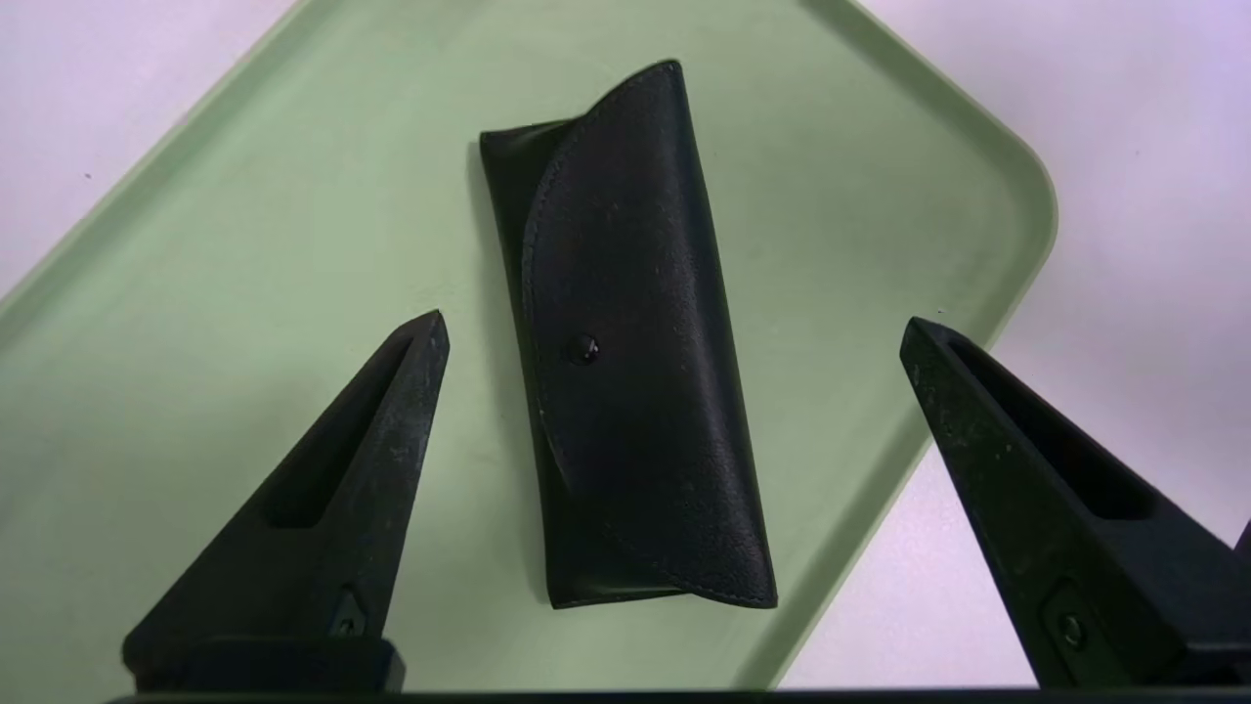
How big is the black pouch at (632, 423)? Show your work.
True size ≈ 15.2 cm
Edge pixels: (580, 117), (662, 595)
Apparent size = √((662 - 580)² + (595 - 117)²) = 485 px
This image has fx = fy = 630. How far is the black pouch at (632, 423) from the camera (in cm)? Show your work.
Distance from the camera = focal length × true size / apparent size = 630 × 15.2 / 485 = 19.7 cm
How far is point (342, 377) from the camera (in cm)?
21.2
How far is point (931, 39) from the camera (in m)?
0.263
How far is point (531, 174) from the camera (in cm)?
20.4
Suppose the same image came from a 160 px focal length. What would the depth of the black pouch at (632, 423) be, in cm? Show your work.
Distance from the camera = focal length × true size / apparent size = 160 × 15.2 / 485 = 5.0 cm
